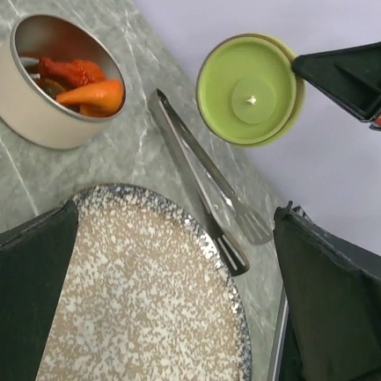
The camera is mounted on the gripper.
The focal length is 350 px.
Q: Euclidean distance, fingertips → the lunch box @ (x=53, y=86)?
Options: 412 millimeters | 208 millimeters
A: 208 millimeters
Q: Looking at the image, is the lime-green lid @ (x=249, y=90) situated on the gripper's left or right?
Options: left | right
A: right
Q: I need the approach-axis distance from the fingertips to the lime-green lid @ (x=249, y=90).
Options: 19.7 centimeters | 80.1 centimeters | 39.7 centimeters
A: 19.7 centimeters
